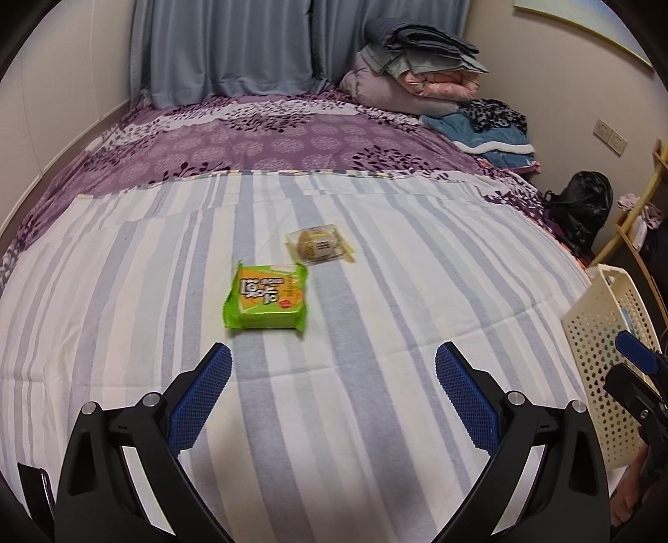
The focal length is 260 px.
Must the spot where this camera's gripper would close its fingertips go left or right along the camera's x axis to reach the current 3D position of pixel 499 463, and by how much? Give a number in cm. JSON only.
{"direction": "right", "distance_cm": 4.2}

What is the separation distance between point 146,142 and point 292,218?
0.749 m

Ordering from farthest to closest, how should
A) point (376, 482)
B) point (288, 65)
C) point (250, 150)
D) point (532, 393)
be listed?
point (288, 65)
point (250, 150)
point (532, 393)
point (376, 482)

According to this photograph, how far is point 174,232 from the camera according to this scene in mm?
297

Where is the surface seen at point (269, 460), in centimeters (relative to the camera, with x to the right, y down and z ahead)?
(-4.5, 13.4, 14.6)

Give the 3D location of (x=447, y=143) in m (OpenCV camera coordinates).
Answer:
(0.485, -0.545, 0.899)

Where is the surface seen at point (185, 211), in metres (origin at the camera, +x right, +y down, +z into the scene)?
(-0.264, -0.114, 0.405)

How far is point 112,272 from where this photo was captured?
0.770 feet

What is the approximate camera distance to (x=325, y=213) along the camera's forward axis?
1.158 ft

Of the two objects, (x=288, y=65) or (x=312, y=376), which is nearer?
(x=312, y=376)

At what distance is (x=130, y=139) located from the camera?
63.7 cm

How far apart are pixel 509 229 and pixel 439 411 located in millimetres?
398

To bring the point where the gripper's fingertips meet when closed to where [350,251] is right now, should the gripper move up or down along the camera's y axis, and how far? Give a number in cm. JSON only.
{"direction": "up", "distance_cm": 6.1}

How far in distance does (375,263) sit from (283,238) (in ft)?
0.374

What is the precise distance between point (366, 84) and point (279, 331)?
1251 mm

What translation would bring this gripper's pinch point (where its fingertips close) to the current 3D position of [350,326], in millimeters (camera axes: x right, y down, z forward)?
(17, 12, 98)

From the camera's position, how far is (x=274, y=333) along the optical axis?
0.215 meters

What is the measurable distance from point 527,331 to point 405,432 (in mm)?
202

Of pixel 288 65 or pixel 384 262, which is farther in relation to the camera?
pixel 288 65

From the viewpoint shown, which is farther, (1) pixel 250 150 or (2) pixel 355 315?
(1) pixel 250 150

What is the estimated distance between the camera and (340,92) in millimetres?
1114

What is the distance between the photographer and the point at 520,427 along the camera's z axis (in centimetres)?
4.9

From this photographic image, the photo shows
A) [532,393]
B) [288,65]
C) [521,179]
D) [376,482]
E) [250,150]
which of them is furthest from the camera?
[288,65]

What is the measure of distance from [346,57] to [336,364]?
1.530 meters

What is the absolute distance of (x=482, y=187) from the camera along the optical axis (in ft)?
2.285

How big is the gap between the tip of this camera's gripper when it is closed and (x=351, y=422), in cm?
9.0

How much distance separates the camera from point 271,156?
1.962ft
